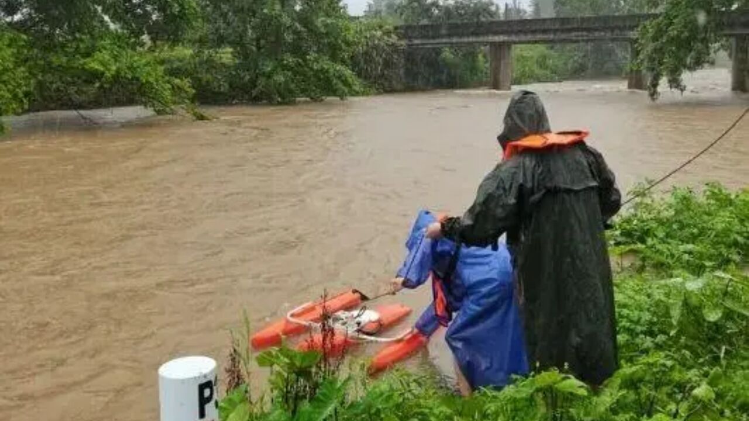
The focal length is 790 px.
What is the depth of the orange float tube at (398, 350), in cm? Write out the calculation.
Edges: (367, 369), (426, 336)
True span ≈ 42.5 cm
Apparent span = √((426 - 367)² + (369 - 336)²) = 68 px
Depth = focal length × true span / apparent span = 790 × 42.5 / 68 = 493.8 cm
